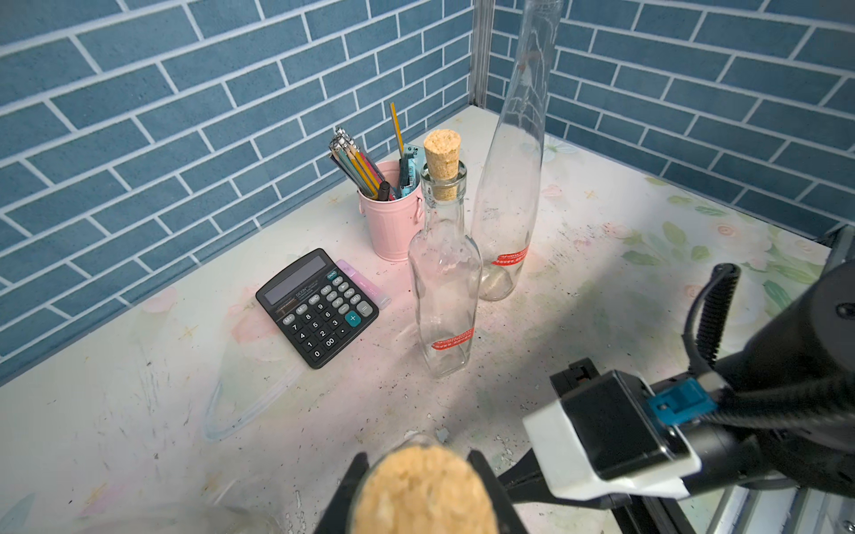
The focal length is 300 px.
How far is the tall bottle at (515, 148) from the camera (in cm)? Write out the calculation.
Actual size ~ 5.0 cm
Opposite edges: (490, 145), (543, 153)
Size in the image = sqrt((543 - 490)**2 + (153 - 145)**2) = 54 px
Distance = focal length * actual size / size in the image = 300 * 5.0 / 54 = 27.8 cm
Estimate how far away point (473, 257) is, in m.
0.240
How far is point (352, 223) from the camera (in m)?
0.556
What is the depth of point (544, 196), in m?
0.558
